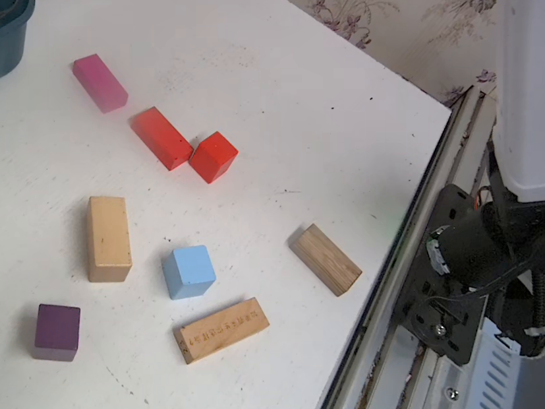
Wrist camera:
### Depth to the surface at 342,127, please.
22.7 inches

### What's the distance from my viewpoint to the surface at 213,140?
16.9 inches

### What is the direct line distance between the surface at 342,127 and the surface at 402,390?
11.0 inches

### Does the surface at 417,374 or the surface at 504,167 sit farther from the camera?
The surface at 417,374

